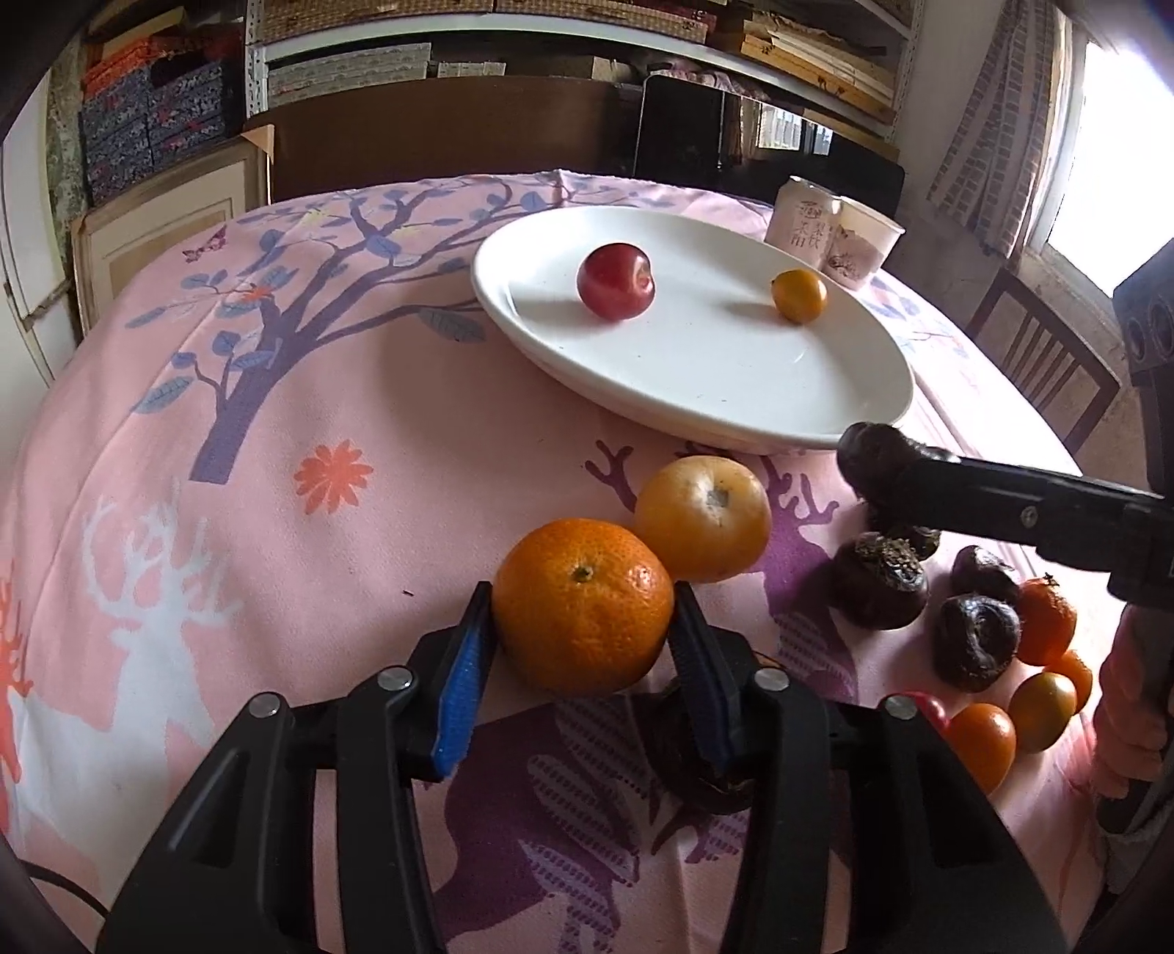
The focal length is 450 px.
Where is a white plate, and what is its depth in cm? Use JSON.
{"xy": [711, 365], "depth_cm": 21.5}
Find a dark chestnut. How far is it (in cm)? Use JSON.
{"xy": [878, 577], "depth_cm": 12.9}
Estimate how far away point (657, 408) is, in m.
0.146
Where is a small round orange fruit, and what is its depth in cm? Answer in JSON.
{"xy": [580, 594], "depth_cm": 9.7}
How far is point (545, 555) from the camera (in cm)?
10.4
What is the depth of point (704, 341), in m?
0.231
